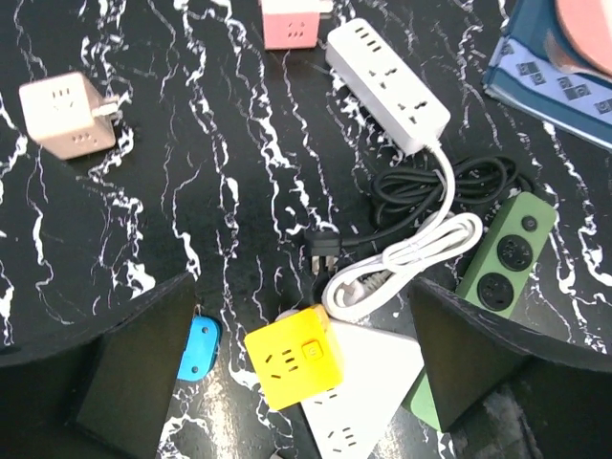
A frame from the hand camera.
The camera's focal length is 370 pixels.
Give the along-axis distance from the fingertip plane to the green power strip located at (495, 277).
The forward distance from the fingertips along the gripper's axis to the green power strip located at (495, 277) is 0.12 m.
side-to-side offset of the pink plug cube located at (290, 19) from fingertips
Compared with the fingertips, the pink plug cube located at (290, 19) sits off to the side by 0.02 m left.
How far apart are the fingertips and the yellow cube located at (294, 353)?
The separation between the fingertips and the yellow cube located at (294, 353) measures 0.14 m.
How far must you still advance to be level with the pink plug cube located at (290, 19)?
The forward offset of the pink plug cube located at (290, 19) from the gripper's fingertips along the tool axis is 0.34 m.
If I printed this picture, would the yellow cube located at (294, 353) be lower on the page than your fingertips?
Yes.
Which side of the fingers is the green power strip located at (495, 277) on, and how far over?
The left-right offset of the green power strip located at (495, 277) with respect to the end effector is 0.18 m right.
